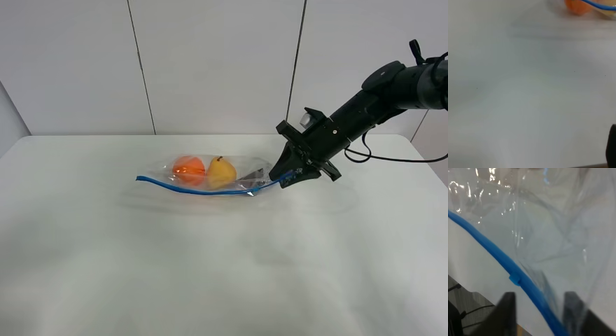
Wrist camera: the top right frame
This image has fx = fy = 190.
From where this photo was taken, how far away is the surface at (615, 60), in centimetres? approximately 34.1 centimetres
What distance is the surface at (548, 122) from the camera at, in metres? approximately 0.268 metres
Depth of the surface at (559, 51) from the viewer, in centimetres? approximately 34.2 centimetres
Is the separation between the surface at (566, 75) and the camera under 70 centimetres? yes
